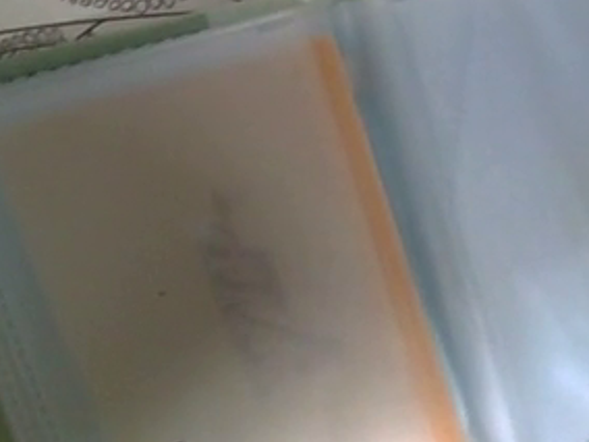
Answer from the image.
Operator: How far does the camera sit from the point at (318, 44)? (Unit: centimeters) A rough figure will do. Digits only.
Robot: 14
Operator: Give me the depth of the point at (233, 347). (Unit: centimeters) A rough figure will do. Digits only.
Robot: 13
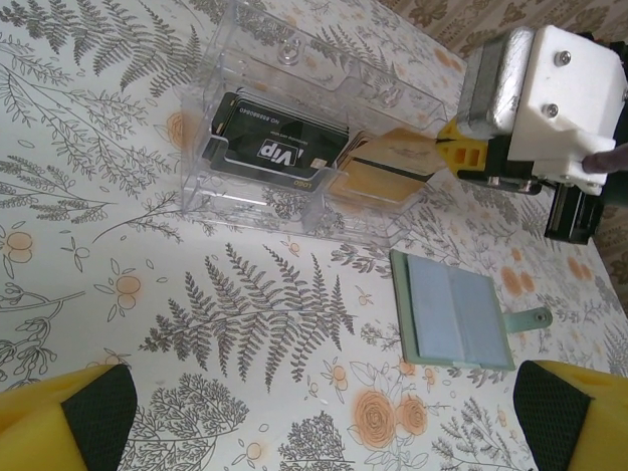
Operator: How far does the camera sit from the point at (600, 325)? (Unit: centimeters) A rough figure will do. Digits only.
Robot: 58
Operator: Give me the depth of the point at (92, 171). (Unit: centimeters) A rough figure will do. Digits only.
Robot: 24
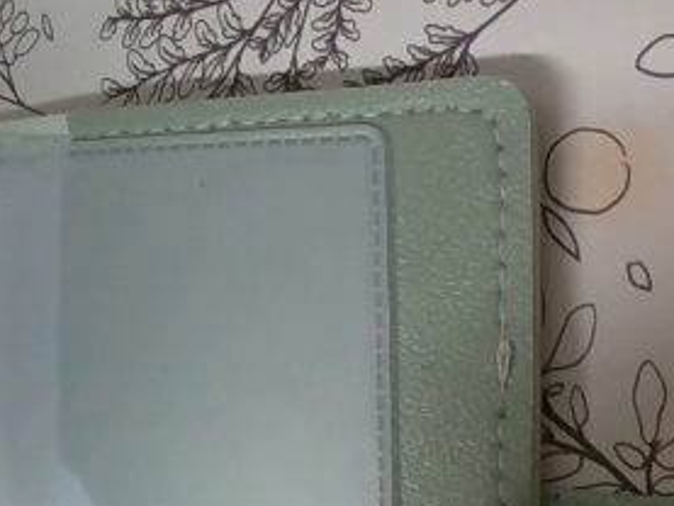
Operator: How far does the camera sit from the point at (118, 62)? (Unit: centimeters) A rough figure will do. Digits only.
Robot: 13
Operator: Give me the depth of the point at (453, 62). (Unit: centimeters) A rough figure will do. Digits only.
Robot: 10
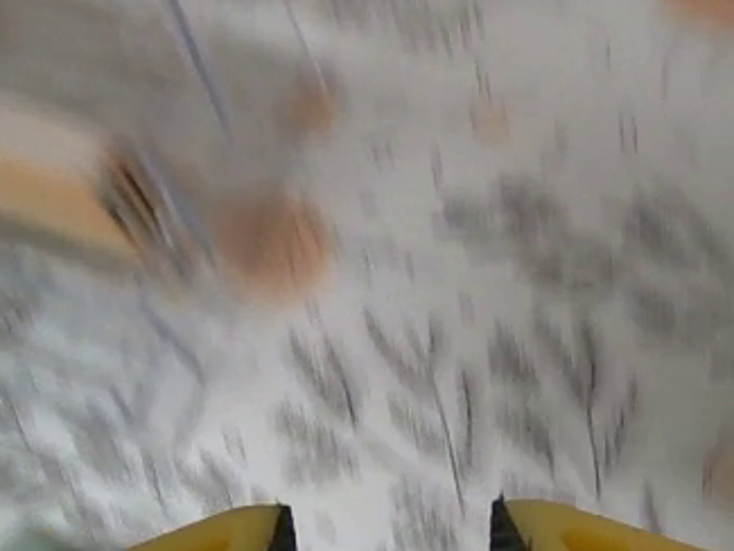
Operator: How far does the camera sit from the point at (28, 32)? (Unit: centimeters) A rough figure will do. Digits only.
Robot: 25
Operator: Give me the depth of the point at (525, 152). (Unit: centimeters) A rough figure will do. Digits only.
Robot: 22
